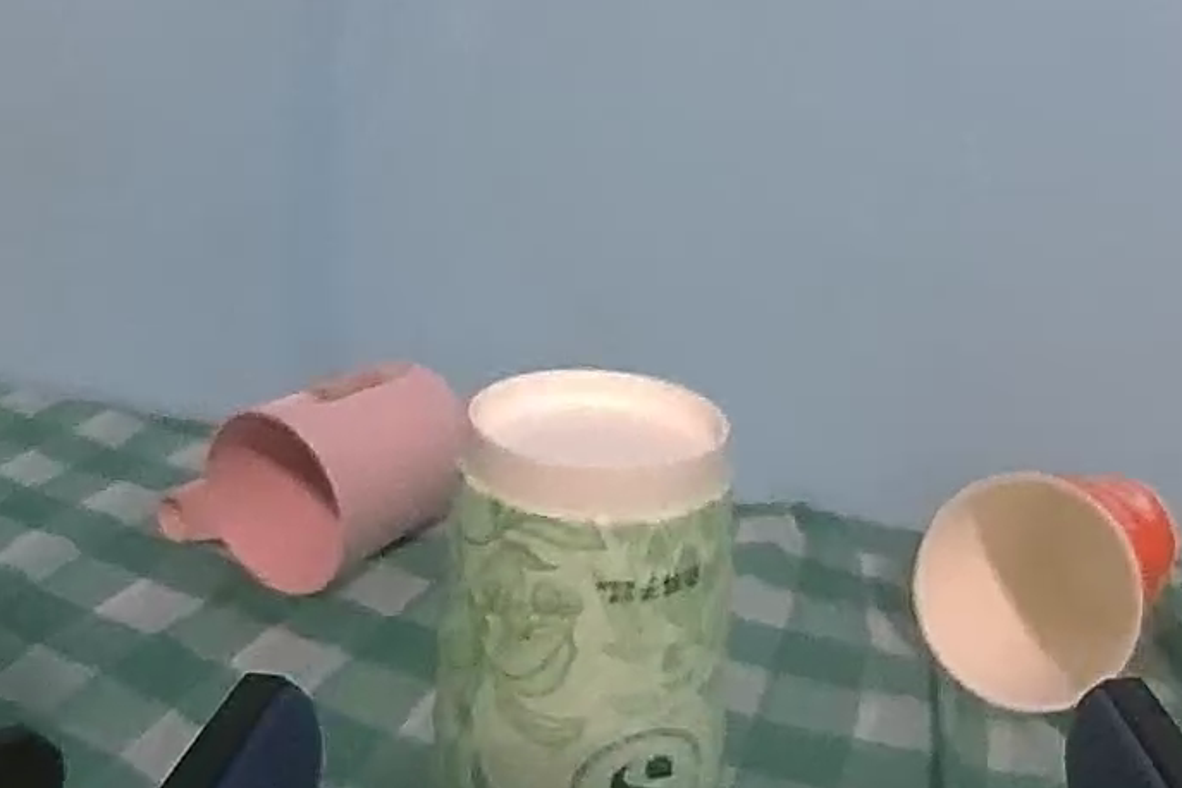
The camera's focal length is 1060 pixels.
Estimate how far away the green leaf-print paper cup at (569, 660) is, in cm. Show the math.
True span ≈ 6.5 cm
Opposite edges: (439, 658), (719, 664)
Span in the image = √((719 − 439)² + (664 − 658)²) = 280 px
Depth = focal length × true span / span in the image = 1060 × 6.5 / 280 = 24.6 cm
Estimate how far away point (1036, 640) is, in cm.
40.4
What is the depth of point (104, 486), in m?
0.44
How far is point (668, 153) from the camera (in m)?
0.46
